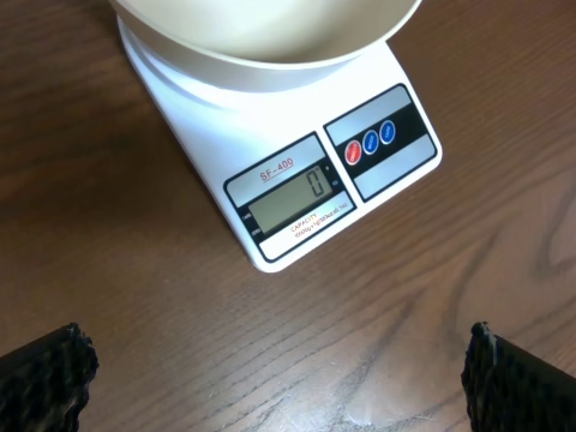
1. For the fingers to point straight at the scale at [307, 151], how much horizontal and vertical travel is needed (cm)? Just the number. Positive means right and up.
(1.6, 0.3)
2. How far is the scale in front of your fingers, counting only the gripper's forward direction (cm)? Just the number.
16.0
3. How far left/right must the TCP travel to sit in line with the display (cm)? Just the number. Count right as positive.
1.6
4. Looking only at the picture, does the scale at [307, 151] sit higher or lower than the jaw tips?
higher
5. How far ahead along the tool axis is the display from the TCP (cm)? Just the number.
14.9
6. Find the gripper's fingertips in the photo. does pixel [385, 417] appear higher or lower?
lower
